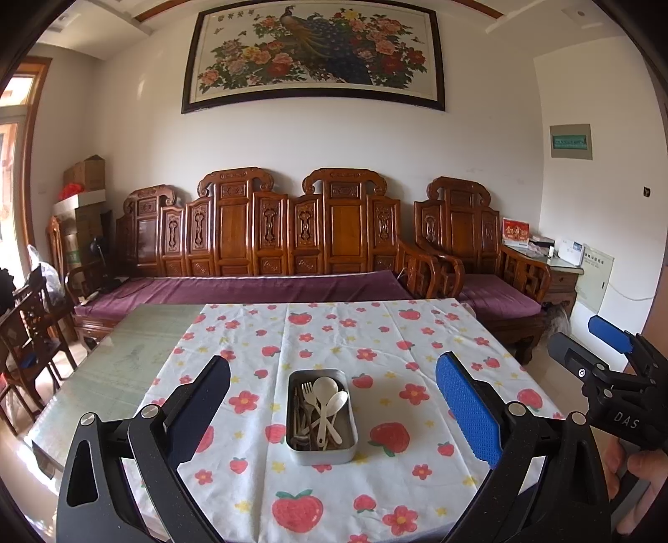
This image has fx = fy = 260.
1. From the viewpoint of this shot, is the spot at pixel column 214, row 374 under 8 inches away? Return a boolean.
True
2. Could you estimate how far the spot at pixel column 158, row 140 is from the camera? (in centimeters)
Roughly 131.2 centimeters
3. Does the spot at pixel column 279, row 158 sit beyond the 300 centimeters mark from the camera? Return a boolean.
False
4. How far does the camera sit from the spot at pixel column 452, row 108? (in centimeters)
Roughly 136.0 centimeters
